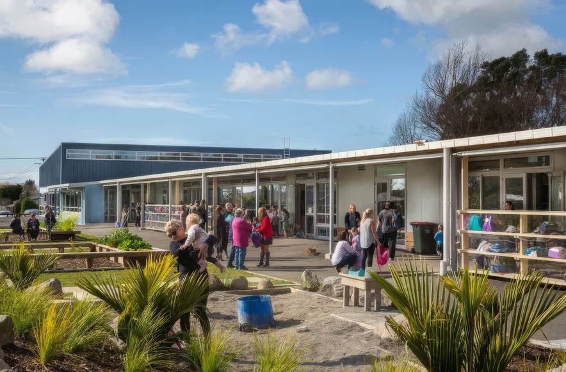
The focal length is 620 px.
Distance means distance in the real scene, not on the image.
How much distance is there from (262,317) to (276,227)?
18.1 meters

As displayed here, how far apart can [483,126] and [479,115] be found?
2.39 ft

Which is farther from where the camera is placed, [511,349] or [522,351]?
[522,351]

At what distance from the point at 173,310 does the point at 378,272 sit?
8.21 m

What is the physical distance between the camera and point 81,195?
46.4m

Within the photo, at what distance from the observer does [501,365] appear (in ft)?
14.5

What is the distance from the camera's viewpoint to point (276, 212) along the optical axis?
2584 centimetres

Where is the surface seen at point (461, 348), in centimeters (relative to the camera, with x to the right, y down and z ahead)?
(126, 115, 440)

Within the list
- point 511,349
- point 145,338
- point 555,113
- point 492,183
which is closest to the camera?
point 511,349

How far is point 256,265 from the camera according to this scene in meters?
16.0

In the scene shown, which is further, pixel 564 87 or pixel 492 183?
pixel 564 87

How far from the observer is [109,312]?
6156 mm

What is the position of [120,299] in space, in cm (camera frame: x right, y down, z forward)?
(-153, 106, 583)

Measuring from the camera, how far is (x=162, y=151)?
5475cm

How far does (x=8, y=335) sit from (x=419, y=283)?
358cm

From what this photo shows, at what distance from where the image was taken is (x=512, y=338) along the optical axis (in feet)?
14.6

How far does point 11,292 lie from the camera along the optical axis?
6590 millimetres

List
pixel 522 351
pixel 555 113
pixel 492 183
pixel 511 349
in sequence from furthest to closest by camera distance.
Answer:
pixel 555 113 > pixel 492 183 > pixel 522 351 > pixel 511 349

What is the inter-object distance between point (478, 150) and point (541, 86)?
1104 inches

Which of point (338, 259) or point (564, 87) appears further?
point (564, 87)

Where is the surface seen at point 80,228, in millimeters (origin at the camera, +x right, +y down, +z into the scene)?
(-12422, 2618, 38219)

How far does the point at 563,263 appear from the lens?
11.3 metres

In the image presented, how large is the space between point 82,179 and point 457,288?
164 feet
